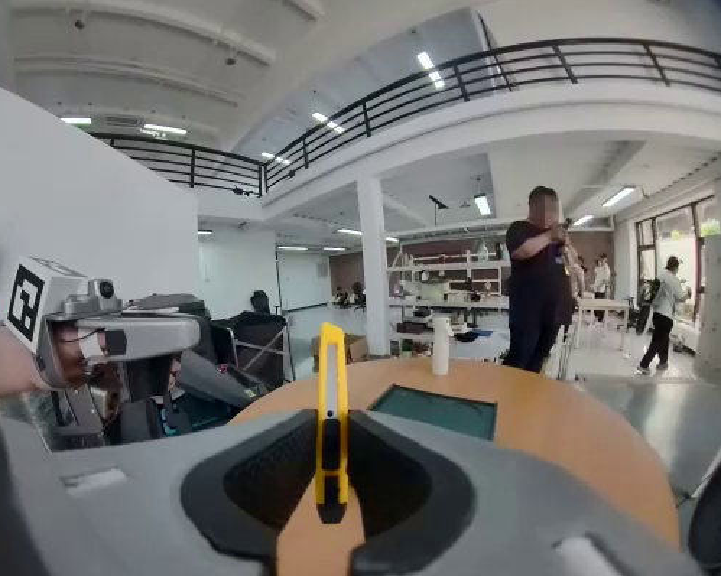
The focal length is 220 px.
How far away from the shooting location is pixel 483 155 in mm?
2450

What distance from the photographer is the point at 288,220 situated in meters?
4.36

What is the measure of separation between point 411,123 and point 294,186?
1.96 meters

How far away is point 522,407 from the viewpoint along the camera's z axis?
0.47 meters

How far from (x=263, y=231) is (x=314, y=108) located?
3557mm

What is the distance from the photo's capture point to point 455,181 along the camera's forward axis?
3291 millimetres

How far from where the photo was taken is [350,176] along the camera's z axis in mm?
2684

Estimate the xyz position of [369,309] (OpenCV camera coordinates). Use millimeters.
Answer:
(115, 278, 2804)

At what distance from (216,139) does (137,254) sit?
5894 millimetres

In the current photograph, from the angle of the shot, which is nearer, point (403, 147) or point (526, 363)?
point (526, 363)

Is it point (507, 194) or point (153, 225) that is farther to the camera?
point (507, 194)

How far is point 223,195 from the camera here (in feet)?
10.58

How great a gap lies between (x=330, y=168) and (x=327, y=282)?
4.47 m

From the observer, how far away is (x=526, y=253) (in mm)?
1269

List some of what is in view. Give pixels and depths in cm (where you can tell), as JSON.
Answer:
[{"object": "knife", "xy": [328, 419]}, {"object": "box", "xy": [435, 409], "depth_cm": 40.5}]

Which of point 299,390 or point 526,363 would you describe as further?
point 526,363

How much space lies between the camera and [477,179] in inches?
124.86

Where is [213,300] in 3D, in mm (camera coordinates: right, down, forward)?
(-3084, 249, 3972)
